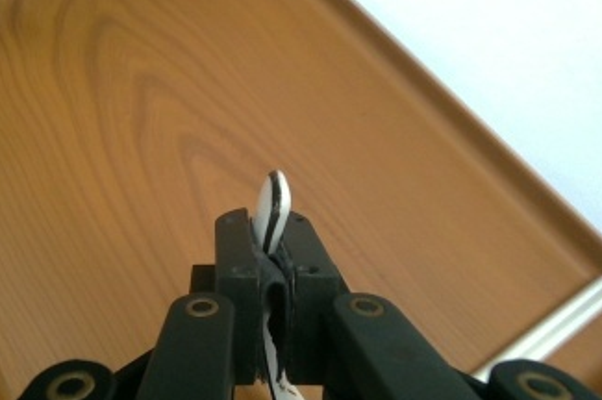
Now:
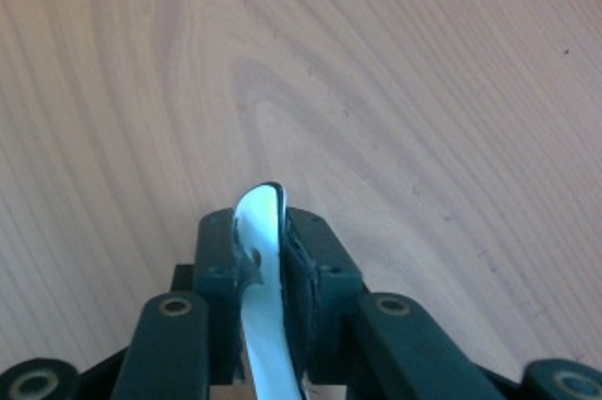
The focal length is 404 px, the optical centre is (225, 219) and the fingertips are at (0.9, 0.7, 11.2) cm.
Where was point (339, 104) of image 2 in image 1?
[239, 153]
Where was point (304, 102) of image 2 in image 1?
[219, 154]
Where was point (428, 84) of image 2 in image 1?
[289, 138]
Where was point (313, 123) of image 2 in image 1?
[225, 164]
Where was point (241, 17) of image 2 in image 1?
[181, 111]
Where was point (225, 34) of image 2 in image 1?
[172, 120]
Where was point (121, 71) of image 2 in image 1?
[114, 146]
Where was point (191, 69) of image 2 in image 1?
[154, 141]
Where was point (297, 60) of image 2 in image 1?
[213, 131]
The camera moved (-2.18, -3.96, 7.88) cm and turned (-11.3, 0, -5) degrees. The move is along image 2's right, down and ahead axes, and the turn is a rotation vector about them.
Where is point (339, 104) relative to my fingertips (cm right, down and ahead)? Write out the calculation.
In image 1: (239, 153)
Lens distortion: small
Without the rotation = (239, 153) rotated by (11.3, 0, 5) degrees = (249, 69)
Parallax in x = 249 - 339 = -90 px
Pixels from centre = 249 - 225 = 24 px
Depth = (focal length * move right - pixels from centre * move ahead) / parallax = (404 * (-2.18) - 24 * 7.88) / (-90) = (-880.72 - 189.12) / (-90) = -1069.84 / (-90) = 11.9 cm
Right of the camera = (x - centre x) * depth / focal length = (339 - 225) * 11.9 / 404 = 3.4 cm
Down from the camera = (y - centre y) * depth / focal length = (104 - 219) * 11.9 / 404 = -3.4 cm
Offset = (right, down, depth) - fingertips = (3.4, -3.4, 11.9) - (0.9, 0.7, 11.2) = (2.5, -4.1, 0.7) cm
Would closing now pinch that exact spot? no
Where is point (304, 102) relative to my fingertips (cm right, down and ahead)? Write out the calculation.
In image 1: (219, 154)
Lens distortion: small
Without the rotation = (219, 154) rotated by (11.3, 0, 5) degrees = (228, 68)
Parallax in x = 228 - 304 = -76 px
Pixels from centre = 228 - 225 = 3 px
Depth = (focal length * move right - pixels from centre * move ahead) / parallax = (404 * (-2.18) - 3 * 7.88) / (-76) = (-880.72 - 23.64) / (-76) = -904.36 / (-76) = 11.9 cm
Right of the camera = (x - centre x) * depth / focal length = (304 - 225) * 11.9 / 404 = 2.3 cm
Down from the camera = (y - centre y) * depth / focal length = (102 - 219) * 11.9 / 404 = -3.4 cm
Offset = (right, down, depth) - fingertips = (2.3, -3.4, 11.9) - (0.9, 0.7, 11.2) = (1.4, -4.1, 0.7) cm
Would closing now pinch that exact spot? no
